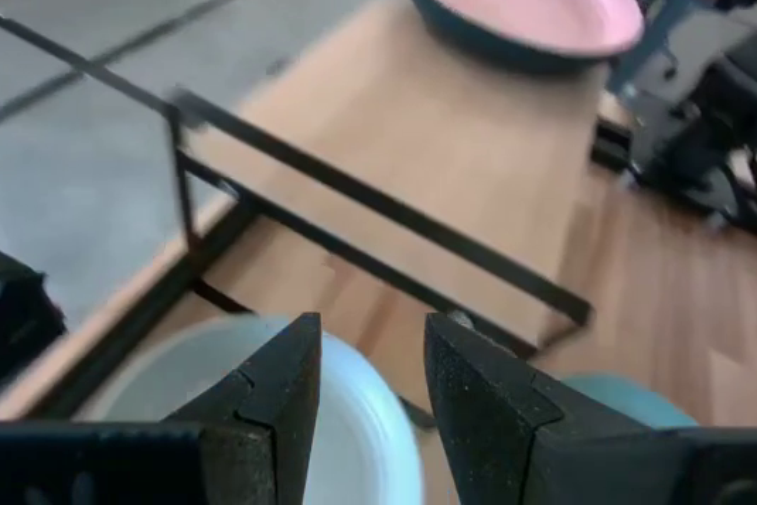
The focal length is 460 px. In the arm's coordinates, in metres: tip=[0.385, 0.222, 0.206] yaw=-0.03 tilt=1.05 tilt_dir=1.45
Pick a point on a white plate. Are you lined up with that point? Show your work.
White plate: pixel (364, 463)
Going straight down, the gripper lands: below the image
Offset right in the image: about 0.040 m
Offset up in the image: about 0.027 m
Image right, in the arm's axes = (cos(yaw), sin(yaw)) = (cos(-0.03), sin(-0.03)) = (1.000, -0.030)
Image up, in the arm's axes = (-sin(yaw), cos(yaw)) = (0.030, 1.000)
Move = offset right * image right + offset up * image up = 0.040 * (1.000, -0.030) + 0.027 * (0.030, 1.000) = (0.041, 0.026) m
Target = tip + move = (0.385, 0.222) + (0.041, 0.026) = (0.426, 0.248) m
Distance to move = sqrt(0.041^2 + 0.026^2) = 0.049 m
Lined up (within 0.02 m)? 0.049 >= 0.02, so no
